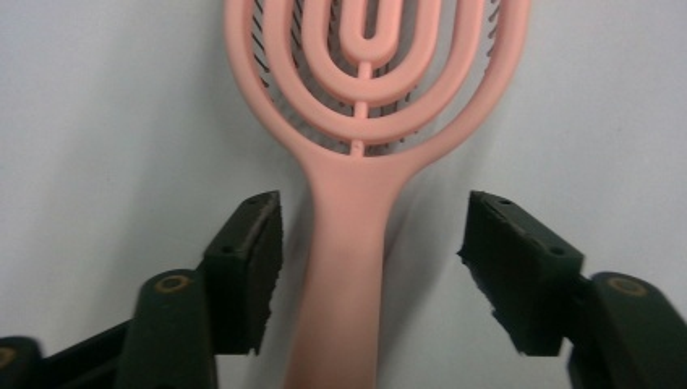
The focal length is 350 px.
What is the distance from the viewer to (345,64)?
0.090 metres

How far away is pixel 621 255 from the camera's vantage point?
0.391 feet

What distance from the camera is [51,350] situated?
120mm

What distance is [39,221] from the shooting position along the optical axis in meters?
0.121

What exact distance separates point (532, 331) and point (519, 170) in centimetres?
6.6

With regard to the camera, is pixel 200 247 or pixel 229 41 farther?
pixel 200 247

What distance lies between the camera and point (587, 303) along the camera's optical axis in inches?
2.46

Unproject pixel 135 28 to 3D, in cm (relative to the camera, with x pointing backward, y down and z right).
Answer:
(-12.1, -5.8, -7.2)

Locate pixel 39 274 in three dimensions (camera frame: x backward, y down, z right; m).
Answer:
(-0.120, 0.028, -0.105)

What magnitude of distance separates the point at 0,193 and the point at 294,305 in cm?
10.9

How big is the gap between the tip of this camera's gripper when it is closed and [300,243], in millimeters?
27

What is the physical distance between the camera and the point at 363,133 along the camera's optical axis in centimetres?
8.1

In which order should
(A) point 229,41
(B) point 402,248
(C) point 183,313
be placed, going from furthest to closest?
(B) point 402,248
(A) point 229,41
(C) point 183,313

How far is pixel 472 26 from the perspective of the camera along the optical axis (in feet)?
0.259

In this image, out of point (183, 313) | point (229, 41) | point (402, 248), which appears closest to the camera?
point (183, 313)

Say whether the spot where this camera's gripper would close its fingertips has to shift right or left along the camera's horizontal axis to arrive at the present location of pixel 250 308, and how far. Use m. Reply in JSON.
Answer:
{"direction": "left", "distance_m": 0.028}

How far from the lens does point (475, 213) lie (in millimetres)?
90

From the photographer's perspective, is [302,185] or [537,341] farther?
[302,185]

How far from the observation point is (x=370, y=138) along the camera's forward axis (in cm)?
8.1

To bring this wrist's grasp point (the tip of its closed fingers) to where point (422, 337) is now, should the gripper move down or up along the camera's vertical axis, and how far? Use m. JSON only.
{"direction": "down", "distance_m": 0.041}

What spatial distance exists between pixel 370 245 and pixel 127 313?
0.312 ft

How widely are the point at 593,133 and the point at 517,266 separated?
7.7cm

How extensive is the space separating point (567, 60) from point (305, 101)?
0.097 metres

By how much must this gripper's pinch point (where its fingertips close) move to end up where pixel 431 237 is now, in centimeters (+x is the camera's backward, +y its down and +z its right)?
(-0.6, 0.7, 2.0)

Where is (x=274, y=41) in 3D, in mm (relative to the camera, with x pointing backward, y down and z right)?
(-82, -36, -16)

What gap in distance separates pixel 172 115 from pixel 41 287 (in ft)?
0.245
